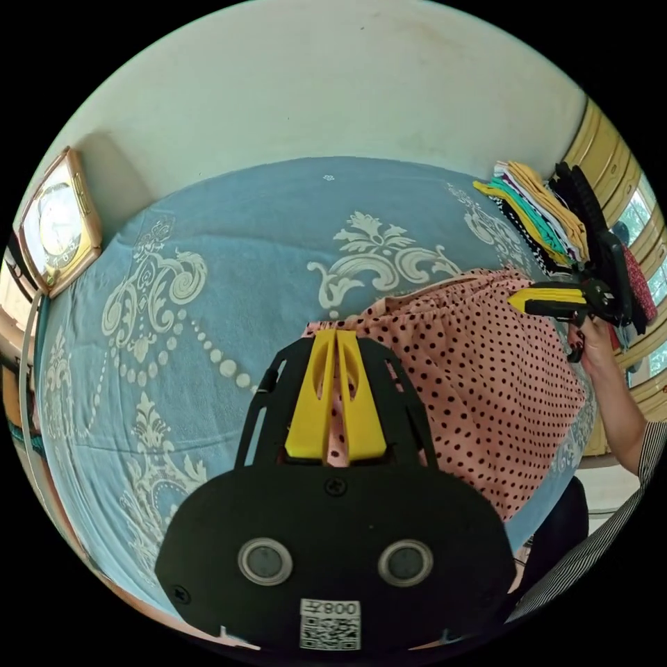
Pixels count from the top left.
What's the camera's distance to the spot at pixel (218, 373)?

approximately 25.5 cm

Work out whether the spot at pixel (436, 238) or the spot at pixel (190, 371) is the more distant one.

the spot at pixel (436, 238)

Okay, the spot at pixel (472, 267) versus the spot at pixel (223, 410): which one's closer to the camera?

the spot at pixel (223, 410)

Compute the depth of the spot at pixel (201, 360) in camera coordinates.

approximately 25.8 cm

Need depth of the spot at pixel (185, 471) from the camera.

approximately 19.8 cm

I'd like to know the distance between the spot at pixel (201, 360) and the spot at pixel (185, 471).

approximately 17.6 cm

